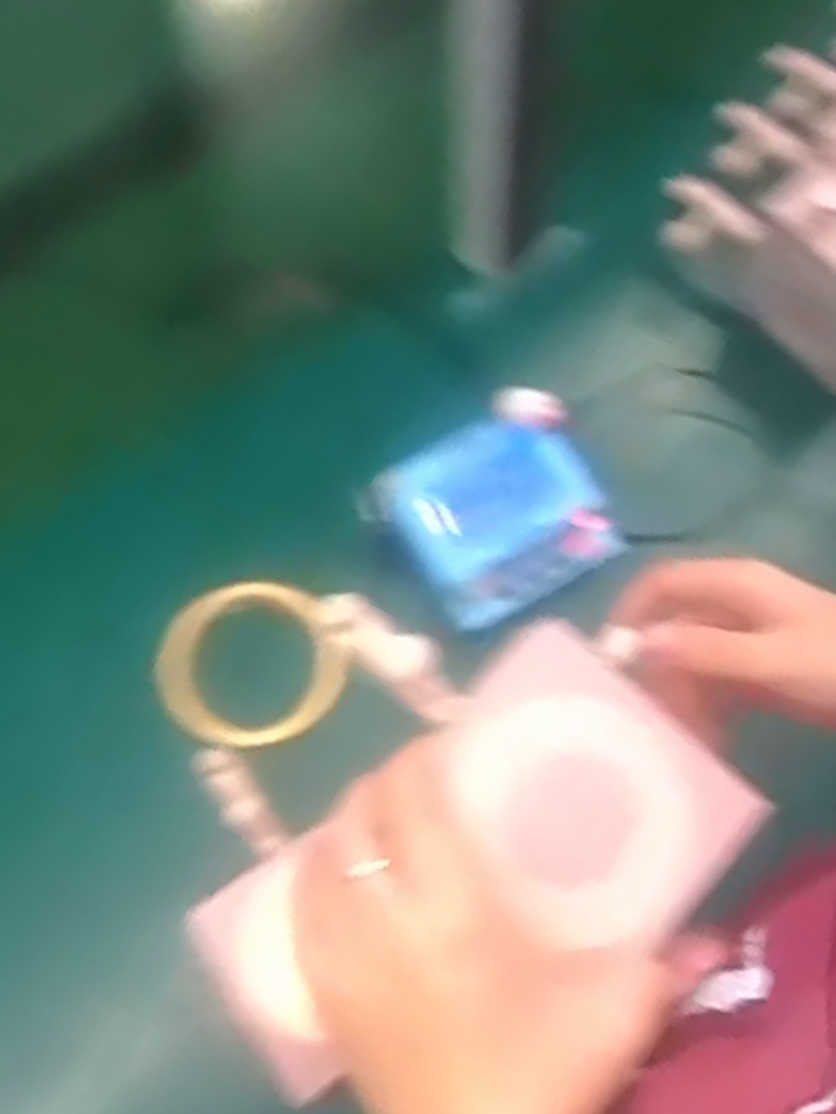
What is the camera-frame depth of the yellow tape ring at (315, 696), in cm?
64.0
